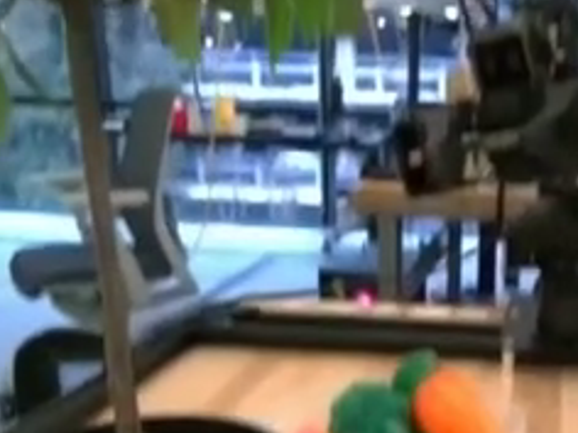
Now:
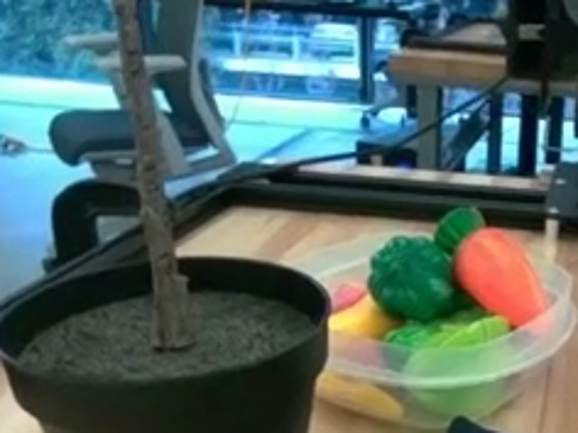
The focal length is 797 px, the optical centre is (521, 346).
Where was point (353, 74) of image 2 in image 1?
[316, 201]
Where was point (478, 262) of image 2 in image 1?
[435, 405]
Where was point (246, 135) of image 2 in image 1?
[208, 263]
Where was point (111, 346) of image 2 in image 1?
out of view
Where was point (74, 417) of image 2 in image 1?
out of view
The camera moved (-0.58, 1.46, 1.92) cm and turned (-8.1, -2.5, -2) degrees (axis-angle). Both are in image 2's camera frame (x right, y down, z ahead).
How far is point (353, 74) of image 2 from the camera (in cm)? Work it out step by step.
Same point in image 1: (316, 201)
Lens distortion: small
Corrected for the turn = (316, 201) rotated by (8.1, 2.5, 2) degrees = (353, 76)
Shift in y = 76 - 74 = 2 px, too small to triangulate
Depth ≈ 427.3 cm
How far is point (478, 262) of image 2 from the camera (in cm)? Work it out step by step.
Same point in image 1: (435, 405)
Lens distortion: small
Corrected for the turn = (435, 405) rotated by (8.1, 2.5, 2) degrees = (470, 290)
Shift in y = 290 - 262 = 28 px
Pixels from centre = 290 - 346 = -56 px
Depth = (focal length · move down - pixels from centre · move ahead) / shift = (797 · 1.46 - (-56) · 1.92) / 28 = (1163.62 - (-107.52)) / 28 = 1271.14 / 28 = 45.4 cm
